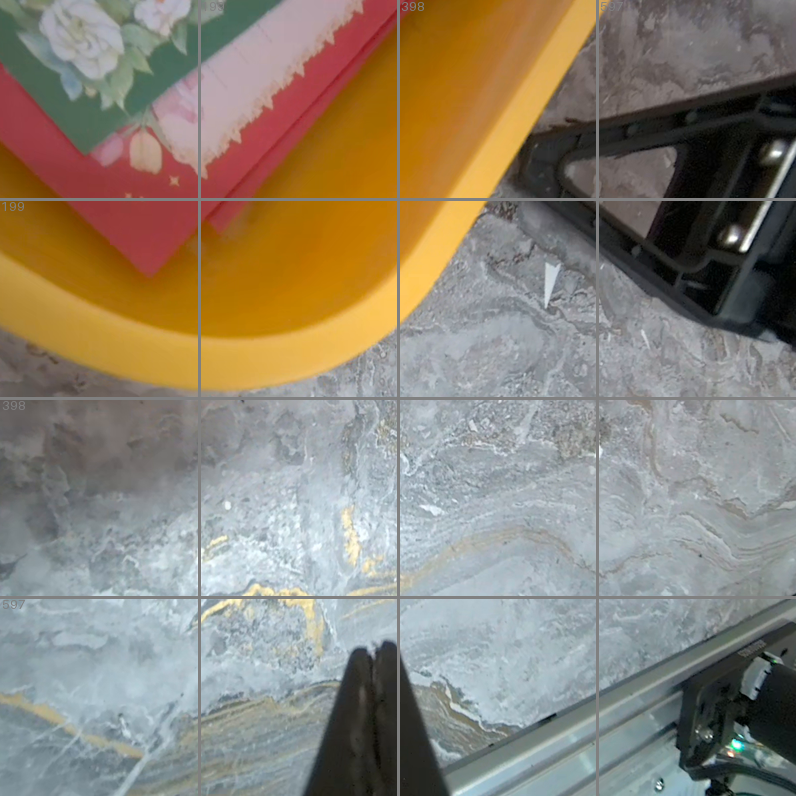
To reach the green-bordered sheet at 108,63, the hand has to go left.
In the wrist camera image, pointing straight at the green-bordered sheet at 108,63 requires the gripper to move up.
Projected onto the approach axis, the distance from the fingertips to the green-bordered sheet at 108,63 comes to 0.071 m.
